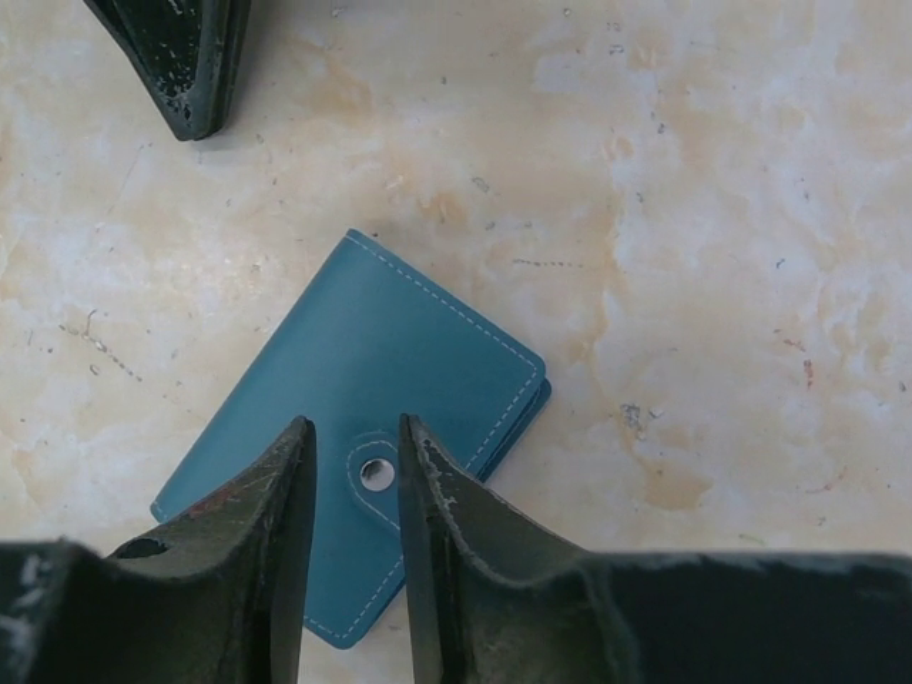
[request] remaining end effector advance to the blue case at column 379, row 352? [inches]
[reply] Approximately 1.2 inches
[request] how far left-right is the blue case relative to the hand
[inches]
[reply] Right 0.2 inches
